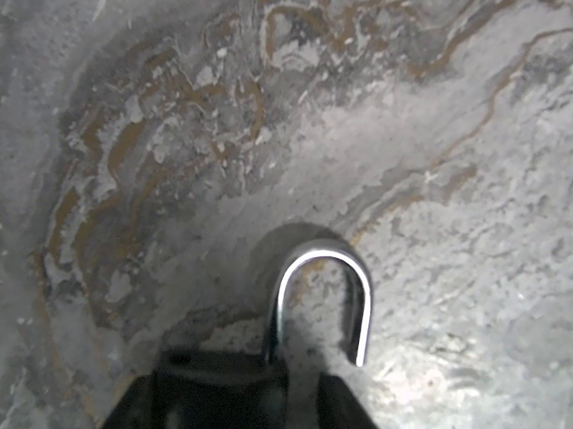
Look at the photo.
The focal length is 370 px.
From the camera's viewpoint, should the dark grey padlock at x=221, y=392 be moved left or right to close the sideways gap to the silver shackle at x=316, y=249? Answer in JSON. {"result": "right"}
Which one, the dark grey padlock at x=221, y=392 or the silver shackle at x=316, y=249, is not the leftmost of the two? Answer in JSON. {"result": "the silver shackle"}
